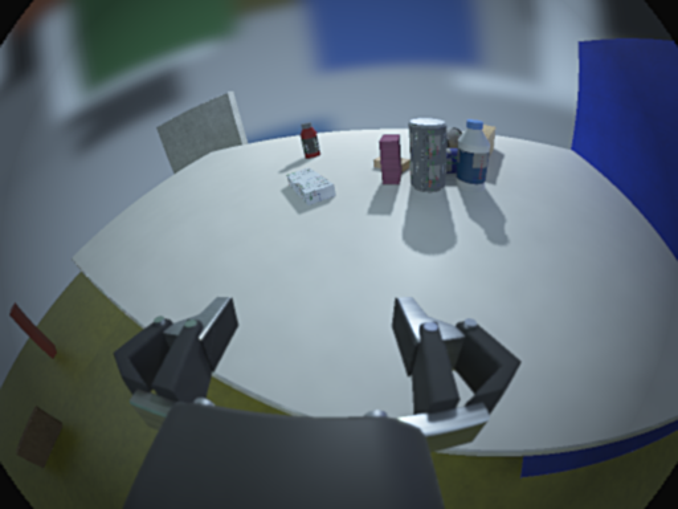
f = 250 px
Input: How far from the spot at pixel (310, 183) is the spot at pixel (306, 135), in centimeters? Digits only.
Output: 25
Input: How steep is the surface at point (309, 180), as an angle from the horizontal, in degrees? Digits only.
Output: 0
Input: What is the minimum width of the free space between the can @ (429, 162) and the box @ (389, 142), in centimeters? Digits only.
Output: 2
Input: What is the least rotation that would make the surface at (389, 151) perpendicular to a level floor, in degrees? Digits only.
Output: 0
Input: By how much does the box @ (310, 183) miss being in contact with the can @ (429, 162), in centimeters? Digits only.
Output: 14
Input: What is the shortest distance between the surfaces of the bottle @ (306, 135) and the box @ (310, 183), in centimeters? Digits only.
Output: 15
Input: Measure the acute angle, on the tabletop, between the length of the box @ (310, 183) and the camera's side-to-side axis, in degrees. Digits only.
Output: 64
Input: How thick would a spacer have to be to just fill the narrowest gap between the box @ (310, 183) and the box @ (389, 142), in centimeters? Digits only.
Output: 9
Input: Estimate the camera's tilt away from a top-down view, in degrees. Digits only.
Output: 51
